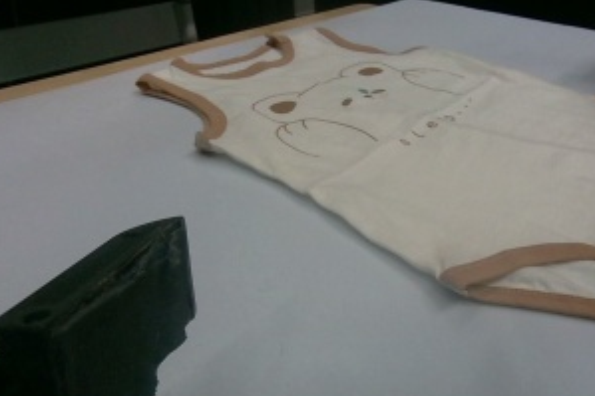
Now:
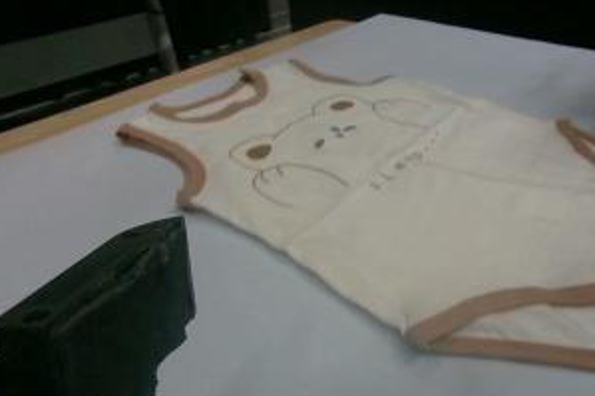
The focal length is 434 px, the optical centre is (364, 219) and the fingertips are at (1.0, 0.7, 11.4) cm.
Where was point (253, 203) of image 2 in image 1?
[275, 150]
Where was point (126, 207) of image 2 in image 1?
[141, 149]
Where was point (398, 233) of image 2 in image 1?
[431, 185]
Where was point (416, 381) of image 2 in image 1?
[452, 330]
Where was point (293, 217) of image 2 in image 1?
[317, 165]
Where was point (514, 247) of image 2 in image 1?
[557, 205]
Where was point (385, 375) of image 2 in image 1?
[417, 322]
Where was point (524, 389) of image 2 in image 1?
[574, 343]
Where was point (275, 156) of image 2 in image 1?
[300, 111]
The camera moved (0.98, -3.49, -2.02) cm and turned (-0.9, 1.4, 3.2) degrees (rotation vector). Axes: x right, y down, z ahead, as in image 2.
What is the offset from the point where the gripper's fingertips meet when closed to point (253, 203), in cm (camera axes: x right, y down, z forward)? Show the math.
Same point in image 1: (275, 150)
Lens distortion: small
With the camera's turn undone = (275, 150) rotated by (0.9, -1.4, -3.2) degrees = (260, 148)
Disparity in y = 148 − 203 = -55 px
Pixels from centre = 148 − 219 = -71 px
Depth = (focal length × move down − pixels from centre × move ahead) / disparity = (434 × (-3.49) − (-71) × (-2.02)) / (-55) = (-1514.66 − 143.42) / (-55) = -1658.08 / (-55) = 30.1 cm
Right of the camera = (x − centre x) × depth / focal length = (253 − 364) × 30.1 / 434 = -7.7 cm
Down from the camera = (y − centre y) × depth / focal length = (203 − 219) × 30.1 / 434 = -1.1 cm
Offset = (right, down, depth) − fingertips = (-7.7, -1.1, 30.1) − (1.0, 0.7, 11.4) = (-8.7, -1.8, 18.7) cm
Would closing now pinch that exact spot? no
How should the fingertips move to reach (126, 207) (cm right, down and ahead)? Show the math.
Same point in image 1: (141, 149)
Lens distortion: small
With the camera's turn undone = (141, 149) rotated by (0.9, -1.4, -3.2) degrees = (123, 154)
Disparity in y = 154 − 207 = -53 px
Pixels from centre = 154 − 219 = -65 px
Depth = (focal length × move down − pixels from centre × move ahead) / disparity = (434 × (-3.49) − (-65) × (-2.02)) / (-53) = (-1514.66 − 131.3) / (-53) = -1645.96 / (-53) = 31.1 cm
Right of the camera ≈ -17.2 cm
Down from the camera ≈ -0.8 cm
Offset = (right, down, depth) − fingertips = (-17.2, -0.8, 31.1) − (1.0, 0.7, 11.4) = (-18.2, -1.5, 19.7) cm
Would closing now pinch that exact spot? no
